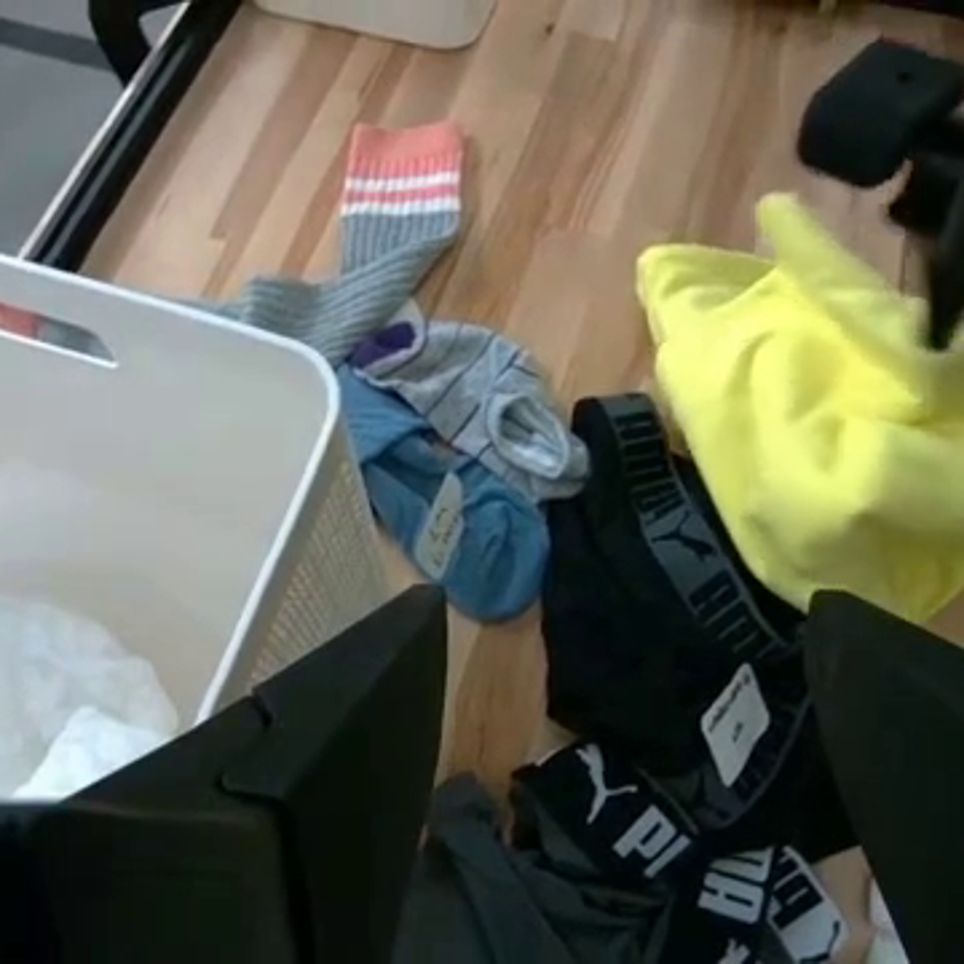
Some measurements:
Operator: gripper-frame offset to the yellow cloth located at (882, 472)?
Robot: right by 128 millimetres, then down by 61 millimetres, then forward by 244 millimetres
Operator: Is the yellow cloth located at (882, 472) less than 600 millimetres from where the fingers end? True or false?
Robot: true
